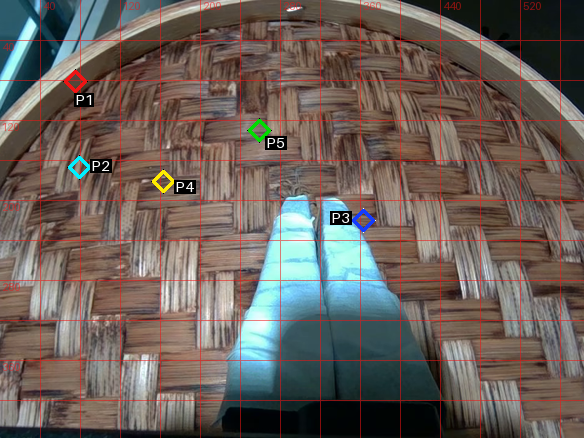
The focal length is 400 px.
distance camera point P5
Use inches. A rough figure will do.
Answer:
7 inches from the camera.
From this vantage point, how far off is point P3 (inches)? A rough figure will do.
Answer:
Roughly 6 inches.
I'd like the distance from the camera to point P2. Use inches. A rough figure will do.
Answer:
It's roughly 7 inches from the lens.
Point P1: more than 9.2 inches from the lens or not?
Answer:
No
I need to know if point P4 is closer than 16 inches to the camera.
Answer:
Yes
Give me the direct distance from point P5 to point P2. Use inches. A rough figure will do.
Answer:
About 3 inches, straight-line.
